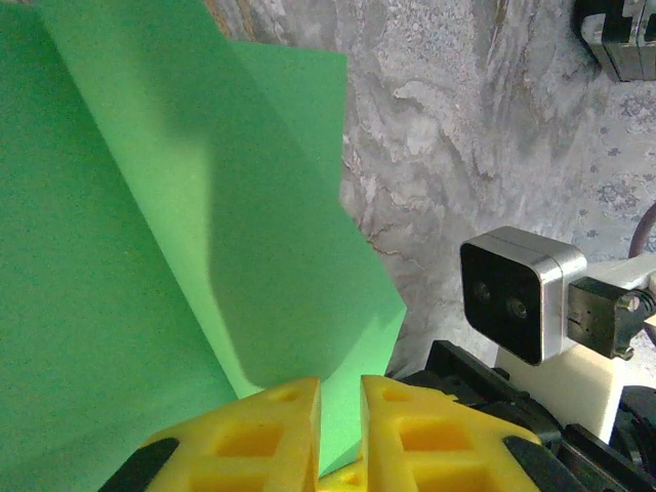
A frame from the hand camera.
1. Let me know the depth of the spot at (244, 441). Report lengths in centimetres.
around 7.1 cm
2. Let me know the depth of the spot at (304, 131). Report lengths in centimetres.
around 10.9 cm
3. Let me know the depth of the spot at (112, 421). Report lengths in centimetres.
around 8.9 cm
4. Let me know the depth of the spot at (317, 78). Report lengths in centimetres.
around 10.6 cm
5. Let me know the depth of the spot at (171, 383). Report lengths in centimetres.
around 9.7 cm
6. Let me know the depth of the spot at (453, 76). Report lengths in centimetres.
around 16.5 cm
